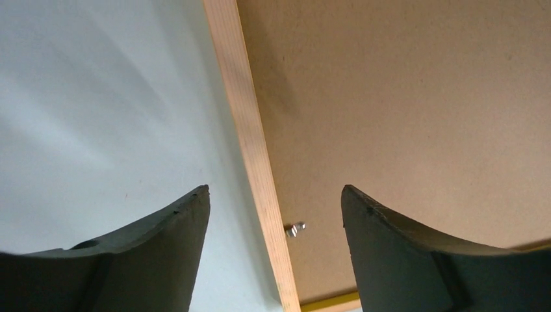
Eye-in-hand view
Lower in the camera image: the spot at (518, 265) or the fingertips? The spot at (518, 265)
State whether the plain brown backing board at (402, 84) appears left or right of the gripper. Right
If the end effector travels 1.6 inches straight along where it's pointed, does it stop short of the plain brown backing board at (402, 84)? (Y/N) Y
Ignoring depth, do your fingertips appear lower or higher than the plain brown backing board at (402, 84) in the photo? Lower
